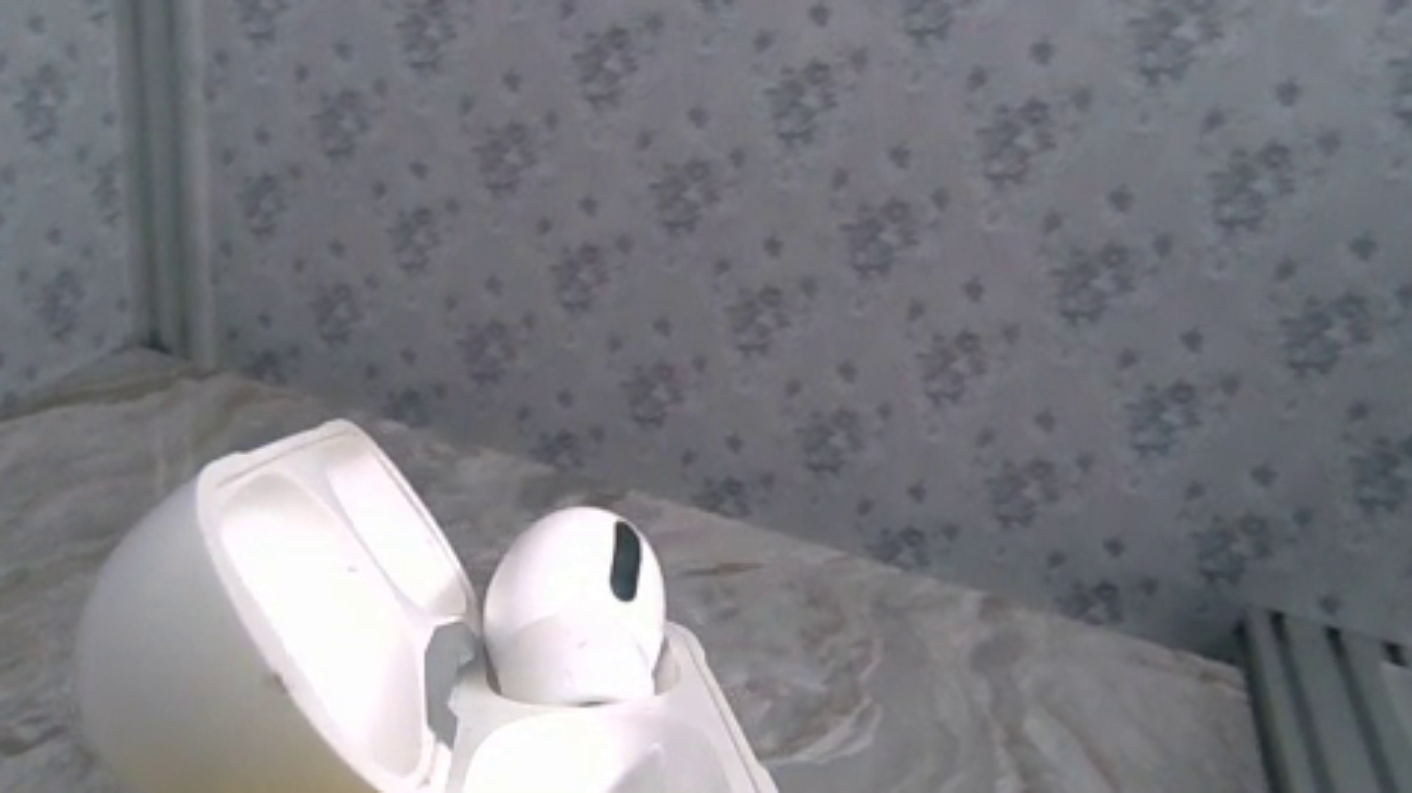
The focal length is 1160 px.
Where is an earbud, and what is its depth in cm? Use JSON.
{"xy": [576, 594], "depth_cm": 8.9}
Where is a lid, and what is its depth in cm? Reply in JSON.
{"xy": [302, 708], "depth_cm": 5.6}
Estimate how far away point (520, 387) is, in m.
0.777
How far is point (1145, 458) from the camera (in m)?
0.649
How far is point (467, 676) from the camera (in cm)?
8.5
